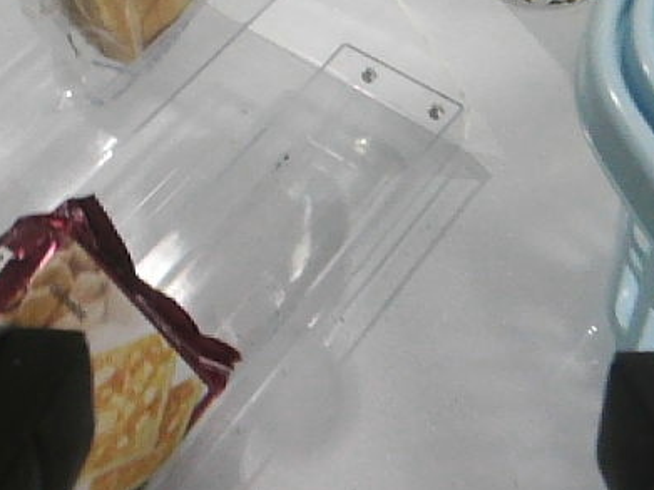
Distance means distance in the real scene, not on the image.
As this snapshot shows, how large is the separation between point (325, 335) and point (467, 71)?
0.584ft

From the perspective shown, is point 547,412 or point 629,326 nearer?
point 629,326

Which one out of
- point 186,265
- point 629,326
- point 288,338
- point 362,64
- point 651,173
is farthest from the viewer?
point 362,64

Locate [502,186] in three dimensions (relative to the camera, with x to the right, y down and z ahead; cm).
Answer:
(9.2, -3.1, 42.5)

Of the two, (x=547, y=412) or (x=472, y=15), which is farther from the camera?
(x=472, y=15)

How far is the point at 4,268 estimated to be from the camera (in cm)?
28.4

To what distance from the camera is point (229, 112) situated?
0.469 meters

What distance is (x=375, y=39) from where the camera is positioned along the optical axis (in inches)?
19.06

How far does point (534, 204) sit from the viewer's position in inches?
16.44

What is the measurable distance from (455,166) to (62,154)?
0.719 feet

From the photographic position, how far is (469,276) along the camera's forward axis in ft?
1.323

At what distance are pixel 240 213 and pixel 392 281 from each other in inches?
3.56

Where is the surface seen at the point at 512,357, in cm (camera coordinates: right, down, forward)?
(8.6, 5.2, 38.1)

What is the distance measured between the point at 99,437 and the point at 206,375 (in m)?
0.054

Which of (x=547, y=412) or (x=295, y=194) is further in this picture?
(x=295, y=194)

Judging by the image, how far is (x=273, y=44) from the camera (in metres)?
0.491

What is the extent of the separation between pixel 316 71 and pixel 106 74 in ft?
0.548

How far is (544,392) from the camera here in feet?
1.219

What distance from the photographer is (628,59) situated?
220mm

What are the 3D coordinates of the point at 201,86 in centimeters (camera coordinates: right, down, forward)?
(-7.4, -9.3, 48.1)

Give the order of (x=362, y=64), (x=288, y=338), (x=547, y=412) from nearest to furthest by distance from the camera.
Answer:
(x=547, y=412)
(x=288, y=338)
(x=362, y=64)

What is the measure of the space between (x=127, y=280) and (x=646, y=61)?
0.198 m

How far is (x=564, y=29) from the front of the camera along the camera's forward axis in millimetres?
471
